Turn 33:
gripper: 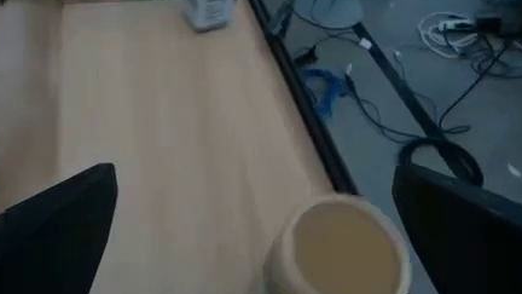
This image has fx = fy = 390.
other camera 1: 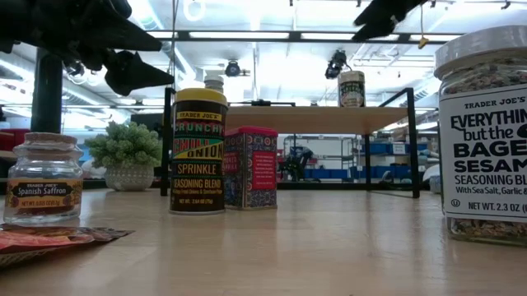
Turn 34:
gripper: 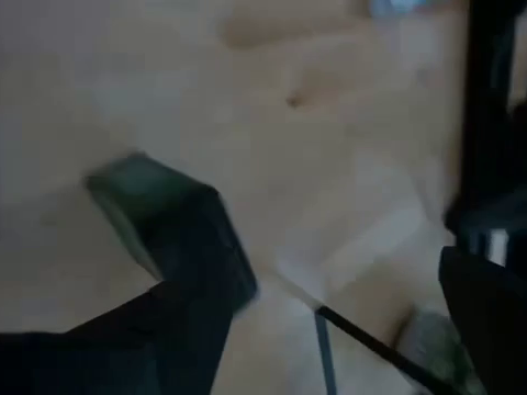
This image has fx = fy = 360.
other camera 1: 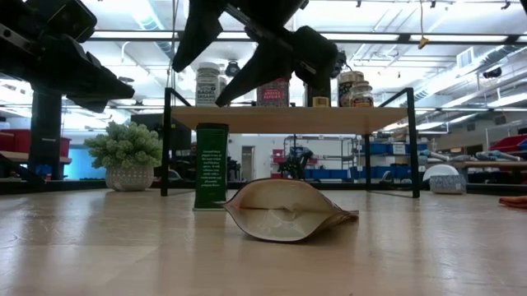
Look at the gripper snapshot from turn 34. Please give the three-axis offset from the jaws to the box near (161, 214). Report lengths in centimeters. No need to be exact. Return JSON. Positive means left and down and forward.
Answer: {"left_cm": 6, "down_cm": -1, "forward_cm": 1}
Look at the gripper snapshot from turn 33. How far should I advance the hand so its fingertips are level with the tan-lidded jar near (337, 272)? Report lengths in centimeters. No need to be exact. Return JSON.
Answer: {"estimate_cm": 4}
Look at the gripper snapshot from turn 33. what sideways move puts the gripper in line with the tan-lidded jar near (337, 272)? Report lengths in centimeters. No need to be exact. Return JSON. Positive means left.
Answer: {"left_cm": -4}
